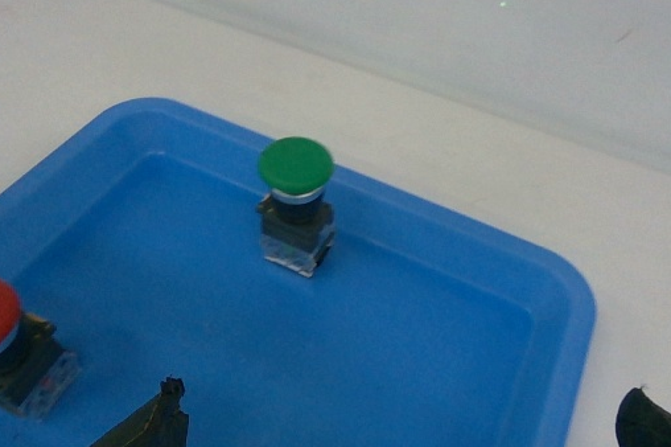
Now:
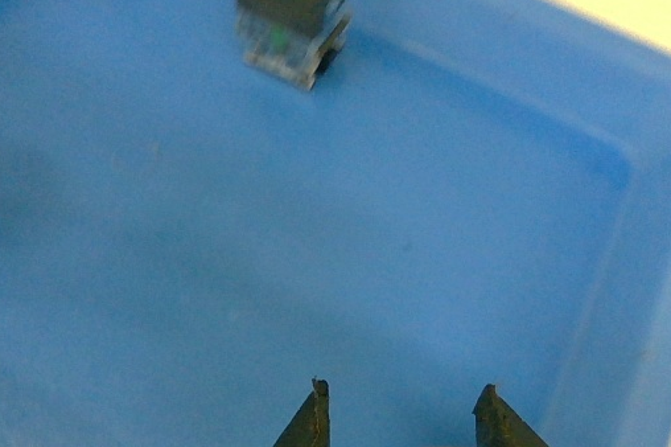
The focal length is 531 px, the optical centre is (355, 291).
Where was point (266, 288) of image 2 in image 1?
[285, 420]
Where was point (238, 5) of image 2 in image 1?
[262, 232]
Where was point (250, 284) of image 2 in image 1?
[275, 418]
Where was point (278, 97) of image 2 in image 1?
[288, 284]
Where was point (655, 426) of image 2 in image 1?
out of view
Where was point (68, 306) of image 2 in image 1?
hidden
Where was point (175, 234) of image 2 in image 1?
[223, 385]
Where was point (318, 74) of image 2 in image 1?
[315, 266]
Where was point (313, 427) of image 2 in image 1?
on the gripper
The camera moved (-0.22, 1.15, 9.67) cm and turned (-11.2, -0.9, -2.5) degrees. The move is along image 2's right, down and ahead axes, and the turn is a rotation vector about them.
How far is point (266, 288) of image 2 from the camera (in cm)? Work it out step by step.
Match in image 1: (285, 420)
Lens distortion: small
With the camera's turn undone = (285, 420) rotated by (11.2, 0.9, 2.5) degrees = (292, 311)
Disparity in x = 292 - 266 = 26 px
Pixels from centre = 292 - 355 = -63 px
Depth = (focal length * move right - pixels from centre * move ahead) / disparity = (531 * (-0.22) - (-63) * 9.67) / 26 = (-116.82 - (-609.21)) / 26 = 492.39 / 26 = 18.9 cm
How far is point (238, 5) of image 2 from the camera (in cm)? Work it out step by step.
Match in image 1: (262, 232)
Lens distortion: small
With the camera's turn undone = (262, 232) rotated by (11.2, 0.9, 2.5) degrees = (272, 119)
Disparity in y = 119 - 5 = 114 px
Pixels from centre = 119 - 291 = -172 px
Depth = (focal length * move down - pixels from centre * move ahead) / disparity = (531 * 1.15 - (-172) * 9.67) / 114 = (610.65 - (-1663.24)) / 114 = 2273.89 / 114 = 19.9 cm
